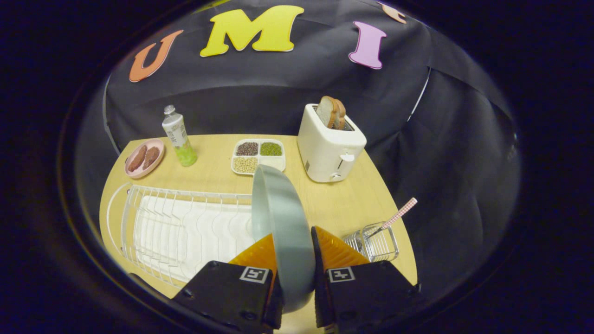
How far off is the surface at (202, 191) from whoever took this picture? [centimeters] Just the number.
33.3
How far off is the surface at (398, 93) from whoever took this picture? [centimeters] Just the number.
55.2
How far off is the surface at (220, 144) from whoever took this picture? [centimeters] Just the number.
49.1
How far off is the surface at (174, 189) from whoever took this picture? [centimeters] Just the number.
30.8
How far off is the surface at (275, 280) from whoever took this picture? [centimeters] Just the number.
6.1
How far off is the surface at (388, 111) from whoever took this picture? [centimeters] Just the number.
64.9
